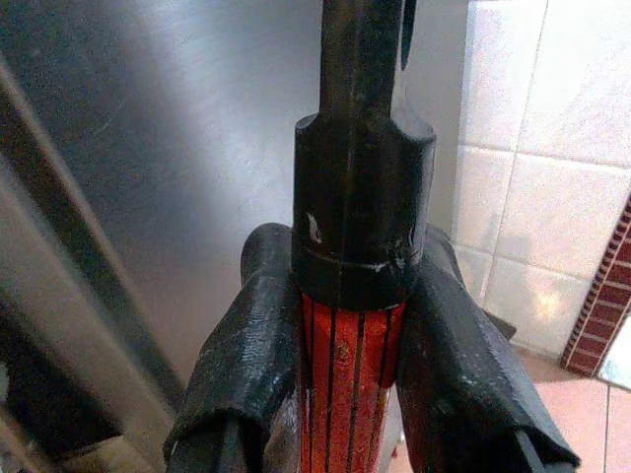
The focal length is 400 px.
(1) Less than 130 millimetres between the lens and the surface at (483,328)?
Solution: yes
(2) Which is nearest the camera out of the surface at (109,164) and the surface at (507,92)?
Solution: the surface at (109,164)
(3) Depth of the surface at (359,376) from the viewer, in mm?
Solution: 78 millimetres
